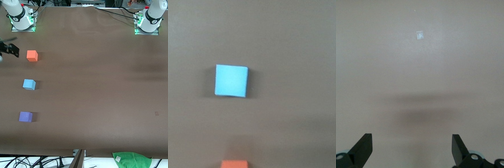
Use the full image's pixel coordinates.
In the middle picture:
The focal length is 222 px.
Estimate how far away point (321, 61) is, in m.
0.47
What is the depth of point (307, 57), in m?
0.47
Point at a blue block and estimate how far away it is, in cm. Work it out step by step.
Location: (231, 79)
Edge pixels: (215, 79), (247, 82)
Apparent size = sqrt((247 - 215)^2 + (82 - 79)^2) = 32 px
Actual size: about 6.6 cm
Distance = focal length * actual size / apparent size = 222 * 6.6 / 32 = 45.8 cm
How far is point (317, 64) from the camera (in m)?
0.48
